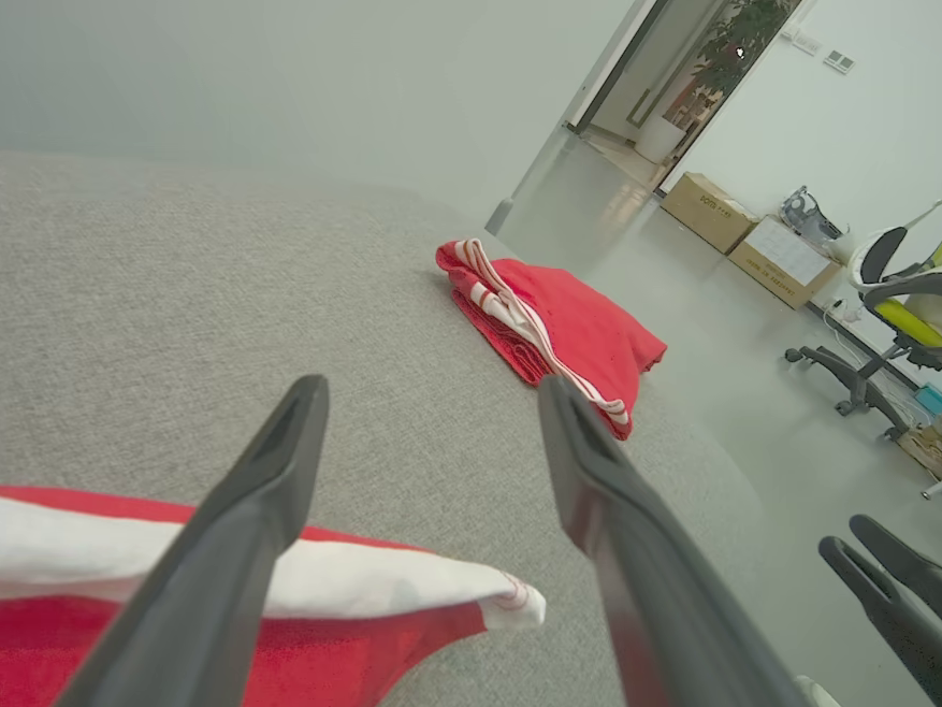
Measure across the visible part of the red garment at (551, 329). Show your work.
Actual size: about 16.1 cm
Edge pixels: (436, 259), (638, 383)
Size in pixels = sqrt((638 - 436)^2 + (383 - 259)^2) = 237 px
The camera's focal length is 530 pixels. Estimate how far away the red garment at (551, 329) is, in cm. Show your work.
Distance = focal length * actual size / size in pixels = 530 * 16.1 / 237 = 36.0 cm
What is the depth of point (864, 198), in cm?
284.6
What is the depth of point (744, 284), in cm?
286.5
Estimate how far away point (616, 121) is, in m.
3.967
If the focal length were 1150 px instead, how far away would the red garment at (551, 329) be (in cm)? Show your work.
Distance = focal length * actual size / size in pixels = 1150 * 16.1 / 237 = 78.1 cm
